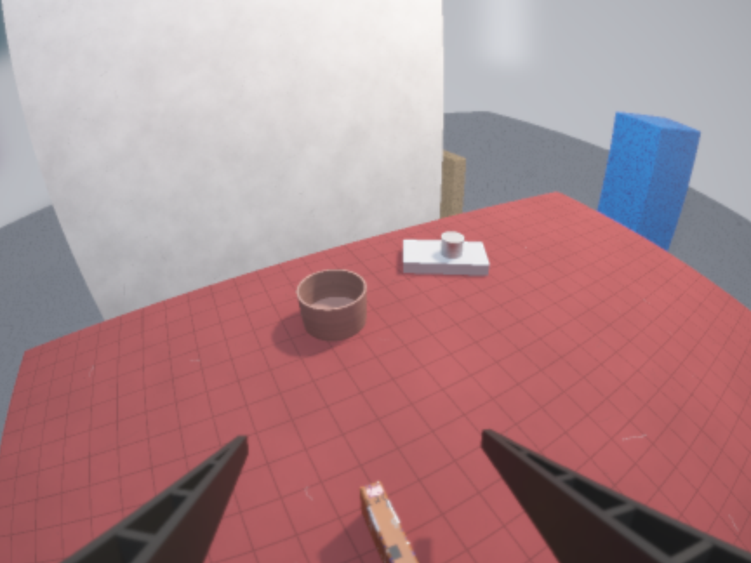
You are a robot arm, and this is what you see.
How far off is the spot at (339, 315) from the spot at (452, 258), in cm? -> 11.4 cm
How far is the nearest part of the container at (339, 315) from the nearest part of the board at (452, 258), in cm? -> 5.2 cm
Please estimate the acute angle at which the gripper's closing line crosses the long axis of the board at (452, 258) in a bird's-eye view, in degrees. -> 9 degrees
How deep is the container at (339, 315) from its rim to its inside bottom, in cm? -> 2.2 cm
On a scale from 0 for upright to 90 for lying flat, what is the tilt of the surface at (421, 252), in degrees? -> 89 degrees
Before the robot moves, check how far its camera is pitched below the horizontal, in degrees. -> 35 degrees
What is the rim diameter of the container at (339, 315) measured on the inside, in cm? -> 4.1 cm
